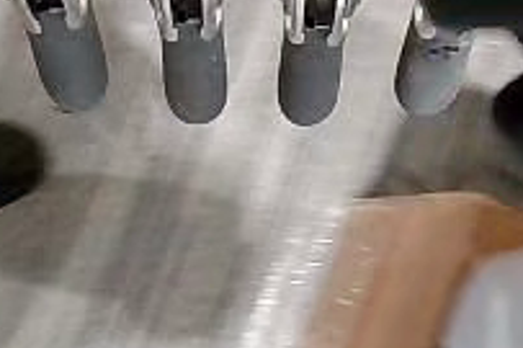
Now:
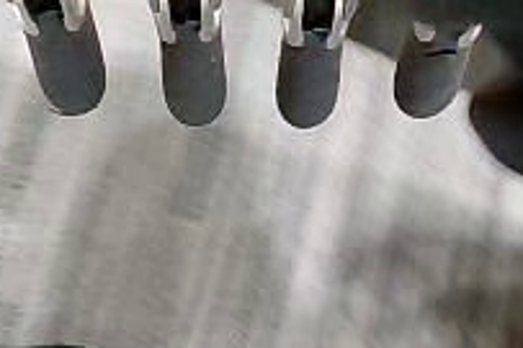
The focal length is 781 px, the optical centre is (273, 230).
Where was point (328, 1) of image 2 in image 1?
on the gripper
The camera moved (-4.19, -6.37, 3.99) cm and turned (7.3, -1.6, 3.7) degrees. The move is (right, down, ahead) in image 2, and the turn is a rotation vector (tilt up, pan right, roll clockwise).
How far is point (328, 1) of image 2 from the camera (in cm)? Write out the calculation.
In image 1: it moves with the camera, so can't triangulate
Estimated depth ~ 15.1 cm
